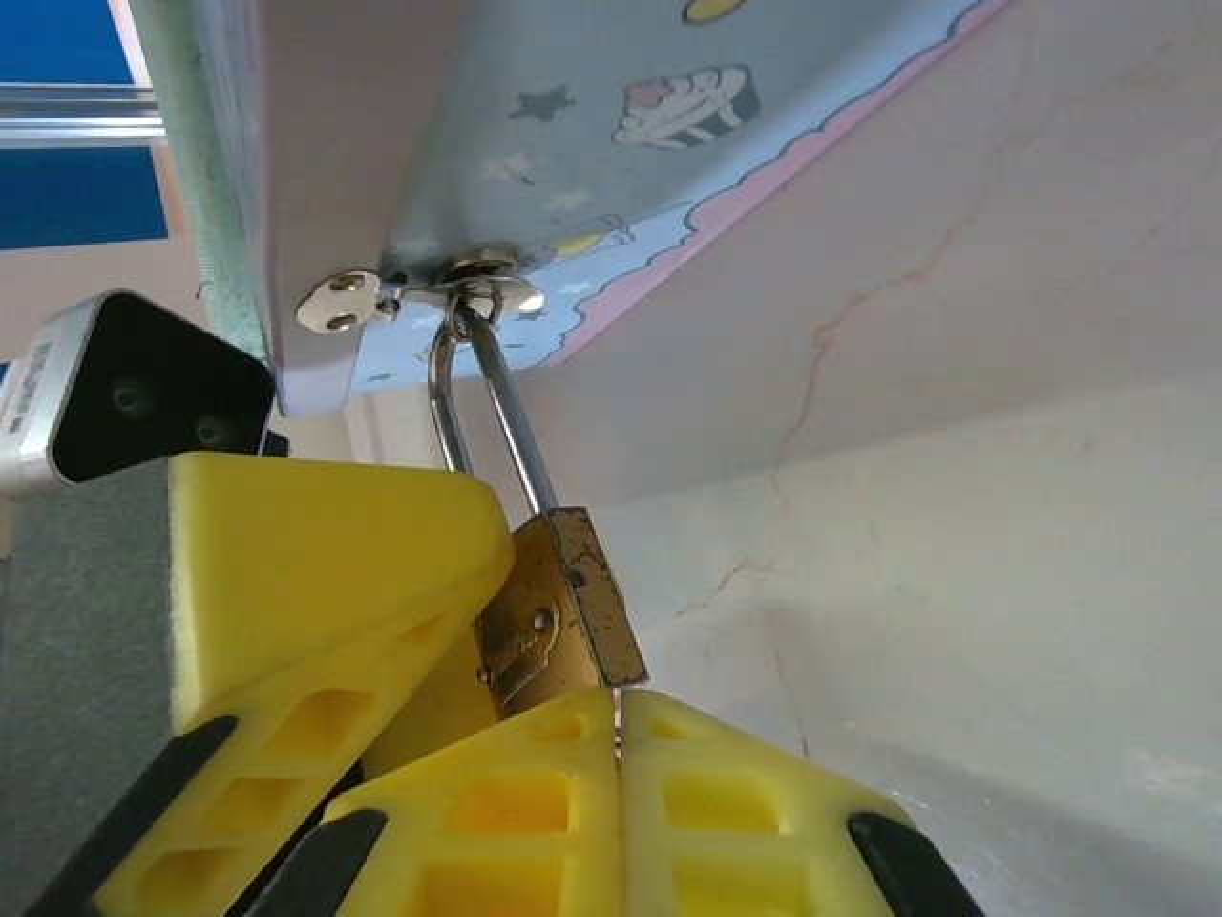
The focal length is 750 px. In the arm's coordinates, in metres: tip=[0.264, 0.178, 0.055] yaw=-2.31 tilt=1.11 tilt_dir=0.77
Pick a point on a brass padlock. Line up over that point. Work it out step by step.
Brass padlock: pixel (554, 635)
Going straight down, the gripper lands at: (618, 726)
Offset right in the picture ≈ -0.012 m
Offset up in the picture ≈ 0.007 m
Picture right, in the arm's axes = (cos(yaw), sin(yaw)) = (cos(-2.31), sin(-2.31)) = (-0.674, -0.739)
Picture up, in the arm's axes = (-sin(yaw), cos(yaw)) = (0.739, -0.674)
Move = offset right × picture right + offset up × picture up = -0.012 × (-0.674, -0.739) + 0.007 × (0.739, -0.674) = (0.013, 0.004) m
Goal = tip + move = (0.264, 0.178) + (0.013, 0.004) = (0.277, 0.182) m
Length of the move = √(0.013² + 0.004²) = 0.014 m
Lined up before moving (within 0.02 m)? 0.014 < 0.02, so yes
